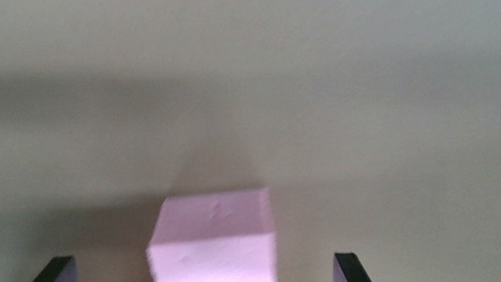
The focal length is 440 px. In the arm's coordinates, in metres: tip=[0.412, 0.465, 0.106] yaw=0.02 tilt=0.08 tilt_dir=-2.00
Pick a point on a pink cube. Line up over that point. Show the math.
Pink cube: at (215, 265)
Spot straight below the gripper: (221, 167)
Gap right in the picture ≈ 0.000 m
Gap up in the picture ≈ -0.030 m
Picture right, in the arm's axes = (cos(yaw), sin(yaw)) = (cos(0.02), sin(0.02)) = (1.000, 0.020)
Picture up, in the arm's axes = (-sin(yaw), cos(yaw)) = (-0.020, 1.000)
Move = gap right × picture right + gap up × picture up = 0.000 × (1.000, 0.020) + (-0.030) × (-0.020, 1.000) = (0.001, -0.030) m
New position = tip + move = (0.412, 0.465) + (0.001, -0.030) = (0.413, 0.435) m
Distance to move = √(0.001² + (-0.030)²) = 0.030 m
Lined up before moving (within 0.02 m)? 0.030 ≥ 0.02, so no
